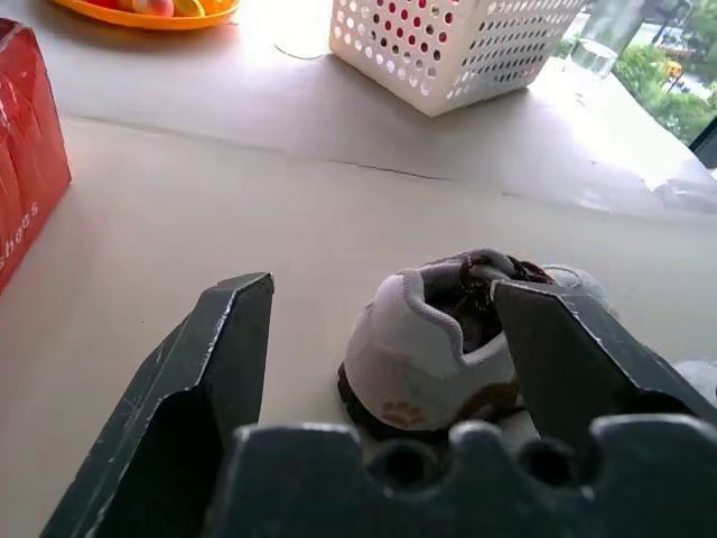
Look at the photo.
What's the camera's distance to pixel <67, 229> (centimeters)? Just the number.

19.8

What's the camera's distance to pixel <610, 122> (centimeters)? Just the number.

46.4

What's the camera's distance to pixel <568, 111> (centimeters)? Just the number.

45.9

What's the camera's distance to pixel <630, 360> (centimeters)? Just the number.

6.4

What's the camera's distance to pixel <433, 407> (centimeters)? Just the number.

15.2

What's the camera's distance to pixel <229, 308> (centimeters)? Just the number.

7.5

